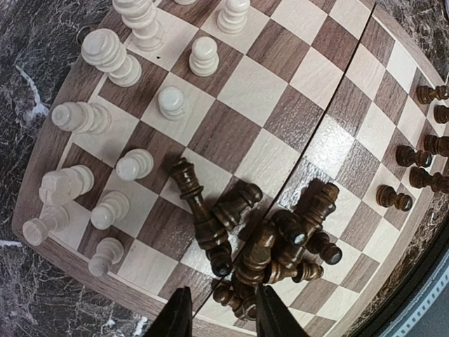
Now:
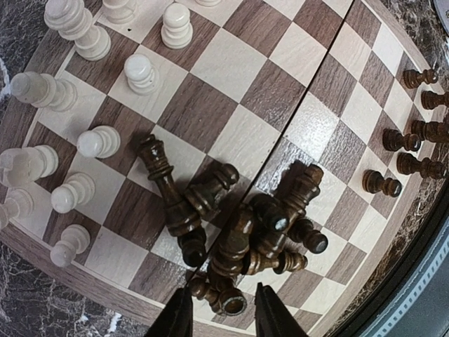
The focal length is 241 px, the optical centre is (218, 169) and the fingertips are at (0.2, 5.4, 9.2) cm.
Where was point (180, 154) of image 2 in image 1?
[209, 175]
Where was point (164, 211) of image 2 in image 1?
[194, 227]
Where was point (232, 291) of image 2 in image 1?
[255, 298]
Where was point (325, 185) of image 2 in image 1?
[341, 201]
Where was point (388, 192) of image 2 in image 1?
[399, 206]
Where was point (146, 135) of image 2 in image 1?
[178, 158]
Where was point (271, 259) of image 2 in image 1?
[290, 269]
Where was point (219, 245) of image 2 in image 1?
[244, 256]
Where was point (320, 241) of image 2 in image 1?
[335, 253]
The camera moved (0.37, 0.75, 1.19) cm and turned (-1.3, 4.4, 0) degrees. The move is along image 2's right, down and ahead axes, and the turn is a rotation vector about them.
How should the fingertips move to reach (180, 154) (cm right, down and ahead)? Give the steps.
Same point in image 1: (209, 175)
Lens distortion: small
With the camera's turn undone = (209, 175) rotated by (1.3, -4.4, 0) degrees = (190, 170)
Shift in y = 170 − 154 = 16 px
Pixels from centre = 170 − 169 = 1 px
Depth = (focal length × move down − pixels from centre × move ahead) / shift = (241 × 0.75 − 1 × 1.19) / 16 = (180.75 − 1.19) / 16 = 179.56 / 16 = 11.2 cm
Right of the camera = (x − centre x) × depth / focal length = (180 − 218) × 11.2 / 241 = -1.8 cm
Down from the camera = (y − centre y) × depth / focal length = (154 − 169) × 11.2 / 241 = -0.7 cm
Offset = (right, down, depth) − fingertips = (-1.8, -0.7, 11.2) − (0.2, 5.4, 9.2) = (-2.0, -6.1, 2.0) cm
If I closed now, would that point be between the fingertips? no
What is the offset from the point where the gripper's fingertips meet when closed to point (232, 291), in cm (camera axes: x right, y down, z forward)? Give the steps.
Same point in image 1: (255, 298)
Lens distortion: too large to triangulate
Depth by eye ≈ 10.7 cm
Right of the camera ≈ 0.7 cm
Down from the camera ≈ 5.9 cm
Offset = (right, down, depth) − fingertips = (0.7, 5.9, 10.7) − (0.2, 5.4, 9.2) = (0.5, 0.5, 1.5) cm
If I closed now, would that point be between the fingertips? maybe
